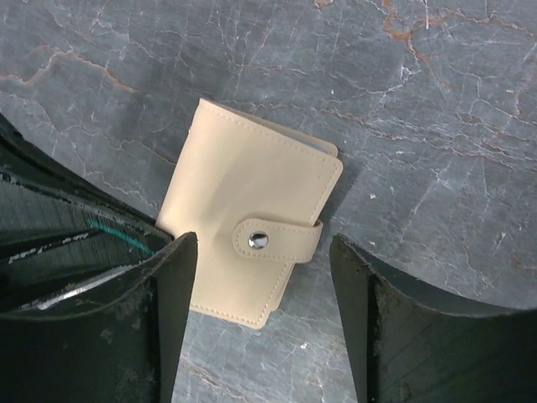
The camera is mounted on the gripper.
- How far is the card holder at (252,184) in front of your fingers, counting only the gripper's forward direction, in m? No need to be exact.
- 0.03 m
